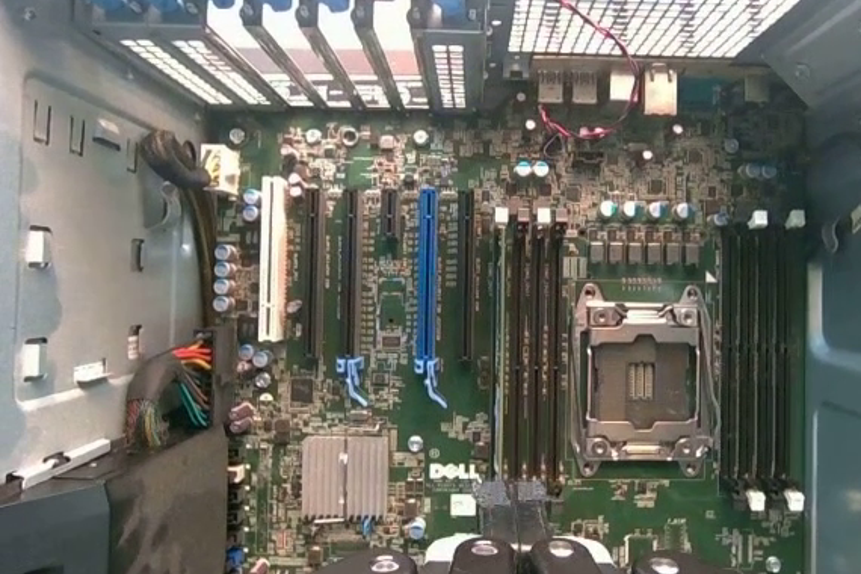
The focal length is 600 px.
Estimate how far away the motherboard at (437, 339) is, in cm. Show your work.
True size ≈ 30.6 cm
Endpoints: (239, 341), (803, 336)
Size in the image = √((803 − 239)² + (341 − 336)²) = 564 px
Depth = focal length × true size / size in the image = 600 × 30.6 / 564 = 32.6 cm
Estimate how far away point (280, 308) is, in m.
0.314
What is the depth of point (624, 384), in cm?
32.1
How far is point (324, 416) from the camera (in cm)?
32.0
